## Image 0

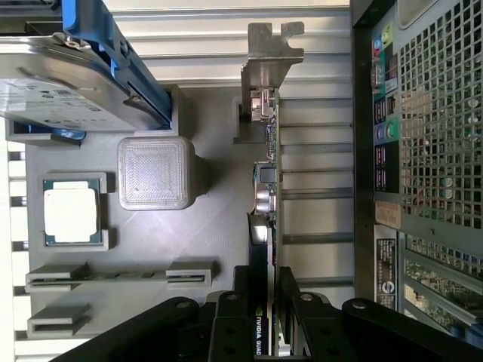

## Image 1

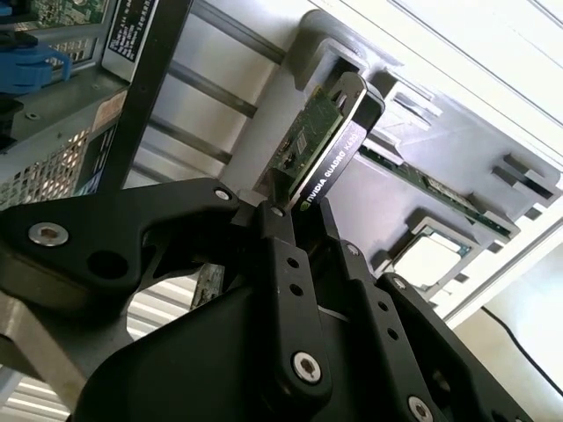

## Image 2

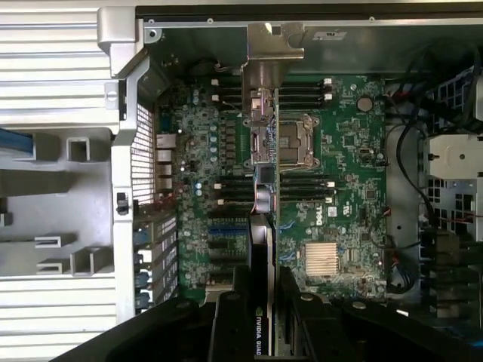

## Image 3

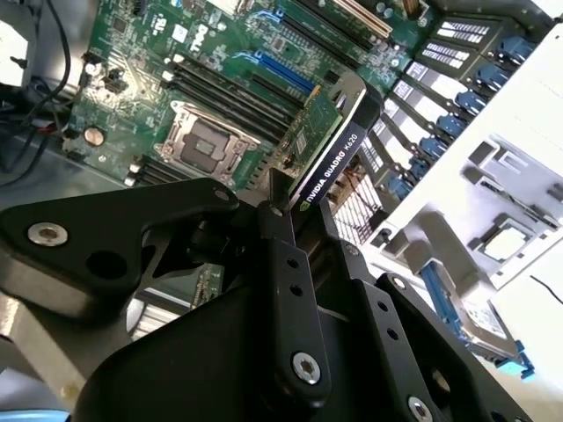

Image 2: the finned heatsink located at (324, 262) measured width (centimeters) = 4.5
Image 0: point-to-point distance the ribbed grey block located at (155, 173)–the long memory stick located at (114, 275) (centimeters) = 16.9
